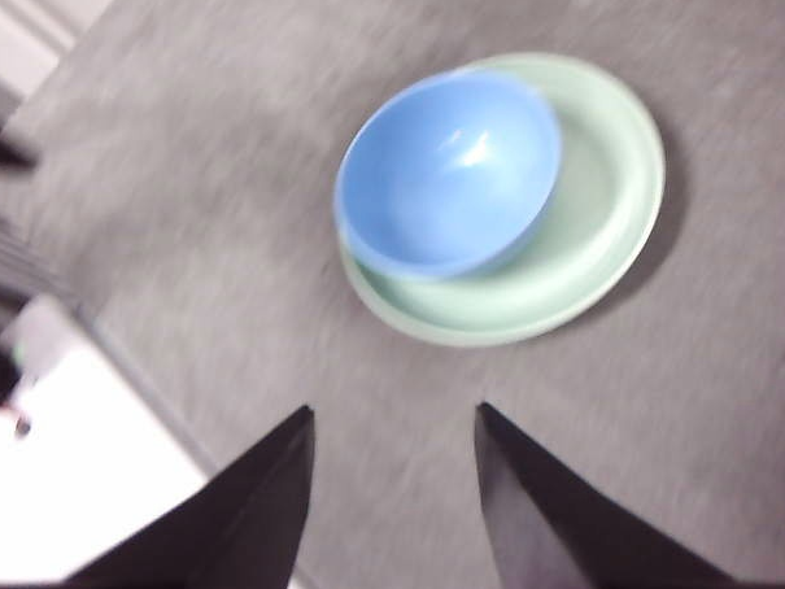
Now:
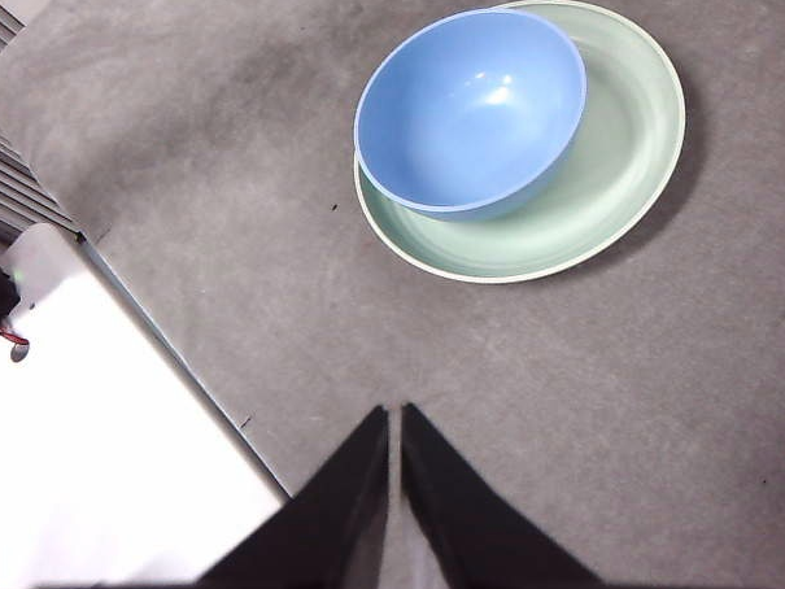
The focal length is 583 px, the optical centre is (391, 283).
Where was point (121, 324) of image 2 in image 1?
[119, 399]
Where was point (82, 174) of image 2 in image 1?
[77, 249]
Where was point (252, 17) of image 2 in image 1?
[237, 87]
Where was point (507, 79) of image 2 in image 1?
[483, 140]
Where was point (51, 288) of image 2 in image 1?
[49, 366]
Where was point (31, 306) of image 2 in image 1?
[30, 385]
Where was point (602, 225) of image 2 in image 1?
[591, 274]
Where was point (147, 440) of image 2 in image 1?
[148, 519]
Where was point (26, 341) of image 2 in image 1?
[29, 416]
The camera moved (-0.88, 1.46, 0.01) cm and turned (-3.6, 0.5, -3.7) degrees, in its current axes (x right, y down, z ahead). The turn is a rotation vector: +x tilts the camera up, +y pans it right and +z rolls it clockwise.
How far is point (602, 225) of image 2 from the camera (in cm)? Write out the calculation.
Match in image 1: (591, 274)
Lens distortion: small
With the camera's turn undone = (591, 274) rotated by (3.6, -0.5, 3.7) degrees = (587, 250)
Parallax in y = 250 - 225 = 25 px
Pixels from centre = 250 - 283 = -33 px
Depth = (focal length × move down - pixels from centre × move ahead) / parallax = (583 × 1.46 - (-33) × 0.01) / 25 = (851.18 - (-0.33)) / 25 = 851.51 / 25 = 34.1 cm
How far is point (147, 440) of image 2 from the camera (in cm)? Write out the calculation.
Match in image 1: (148, 519)
Lens distortion: small
With the camera's turn undone = (148, 519) rotated by (3.6, -0.5, 3.7) degrees = (134, 462)
Parallax in y = 462 - 440 = 22 px
Pixels from centre = 462 - 283 = 179 px
Depth = (focal length × move down - pixels from centre × move ahead) / parallax = (583 × 1.46 - 179 × 0.01) / 22 = (851.18 - 1.79) / 22 = 849.39 / 22 = 38.6 cm
